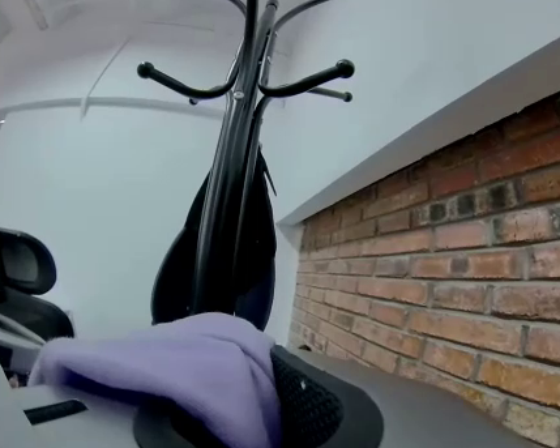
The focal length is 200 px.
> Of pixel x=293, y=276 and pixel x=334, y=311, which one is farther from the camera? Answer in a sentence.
Checking pixel x=334, y=311 against pixel x=293, y=276, the farther from the camera turns out to be pixel x=293, y=276.
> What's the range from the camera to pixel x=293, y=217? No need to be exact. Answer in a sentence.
The distance between the camera and pixel x=293, y=217 comes out to 92 cm.
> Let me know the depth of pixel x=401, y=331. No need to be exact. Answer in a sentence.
The picture puts pixel x=401, y=331 at a depth of 37 cm.
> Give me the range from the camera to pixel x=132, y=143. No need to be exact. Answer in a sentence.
In this image, the depth of pixel x=132, y=143 is roughly 101 cm.
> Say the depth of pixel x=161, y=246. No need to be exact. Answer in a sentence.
Pixel x=161, y=246 sits 94 cm from the camera.
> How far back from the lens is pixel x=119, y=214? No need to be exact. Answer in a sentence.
From the viewpoint of this photo, pixel x=119, y=214 is 90 cm away.
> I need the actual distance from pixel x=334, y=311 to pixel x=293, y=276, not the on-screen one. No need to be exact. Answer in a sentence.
The actual distance between pixel x=334, y=311 and pixel x=293, y=276 is close to 40 cm.
